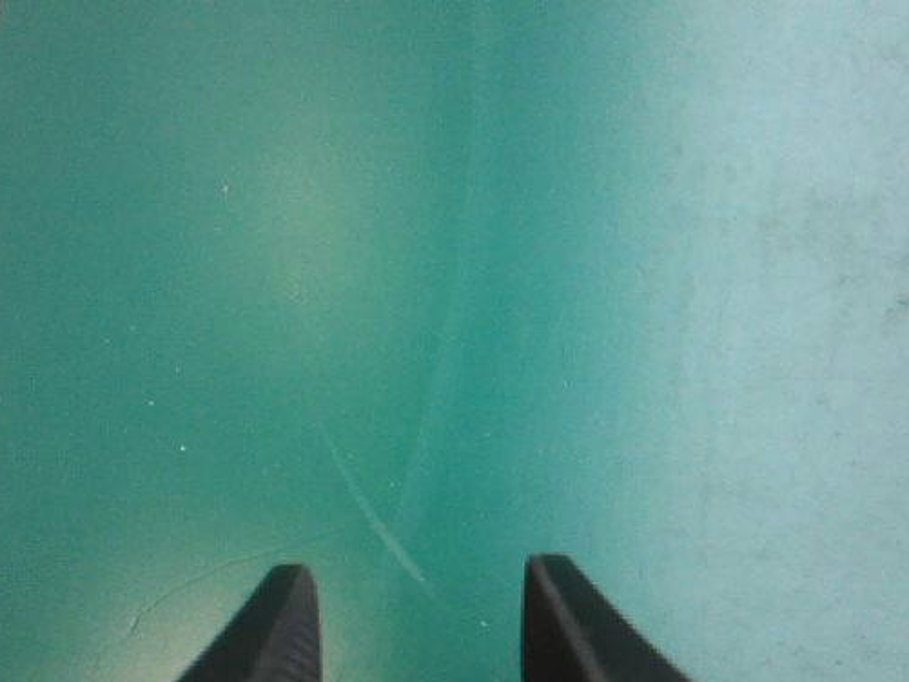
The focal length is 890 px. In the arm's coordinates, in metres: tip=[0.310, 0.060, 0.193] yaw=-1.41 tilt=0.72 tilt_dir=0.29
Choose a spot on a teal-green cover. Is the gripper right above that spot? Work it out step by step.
Teal-green cover: at (565, 272)
Where the gripper would land: (477, 670)
Error right in the image ~ 0.034 m
Error up in the image ~ 0.114 m
Image right, in the arm's axes = (cos(yaw), sin(yaw)) = (cos(-1.41), sin(-1.41)) = (0.160, -0.987)
Image up, in the arm's axes = (-sin(yaw), cos(yaw)) = (0.987, 0.160)
Move = error right * image right + error up * image up = 0.034 * (0.160, -0.987) + 0.114 * (0.987, 0.160) = (0.118, -0.015) m
New position = tip + move = (0.310, 0.060) + (0.118, -0.015) = (0.428, 0.045) m
Distance to move = sqrt(0.118**2 + (-0.015)**2) = 0.119 m
Lined up (within 0.02 m)? 0.119 >= 0.02, so no
